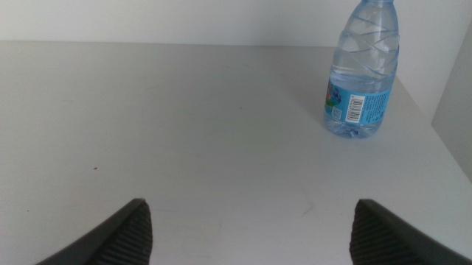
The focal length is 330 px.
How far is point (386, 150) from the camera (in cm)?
38.2
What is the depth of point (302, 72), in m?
0.544
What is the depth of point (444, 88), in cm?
63.8
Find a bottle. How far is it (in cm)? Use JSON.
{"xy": [366, 54], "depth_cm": 32.5}
